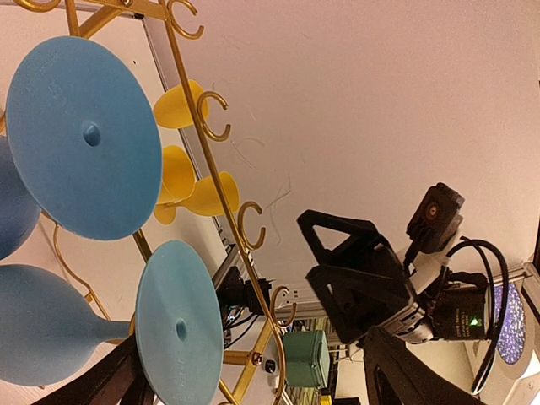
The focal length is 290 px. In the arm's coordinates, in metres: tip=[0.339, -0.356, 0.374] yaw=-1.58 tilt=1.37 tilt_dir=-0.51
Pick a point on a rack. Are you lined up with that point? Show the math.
Rack: at (90, 27)
Going straight down, the gripper lands at: (205, 345)
Gap right in the image ≈ -0.091 m
Gap up in the image ≈ 0.154 m
Image right, in the arm's axes = (cos(yaw), sin(yaw)) = (cos(-1.58), sin(-1.58)) = (-0.009, -1.000)
Image up, in the arm's axes = (-sin(yaw), cos(yaw)) = (1.000, -0.009)
Move = gap right × image right + gap up × image up = -0.091 × (-0.009, -1.000) + 0.154 × (1.000, -0.009) = (0.155, 0.090) m
Goal = tip + move = (0.339, -0.356) + (0.155, 0.090) = (0.494, -0.266) m
Distance to move = √(0.155² + 0.090²) = 0.179 m
Lined up (within 0.02 m)? 0.179 ≥ 0.02, so no
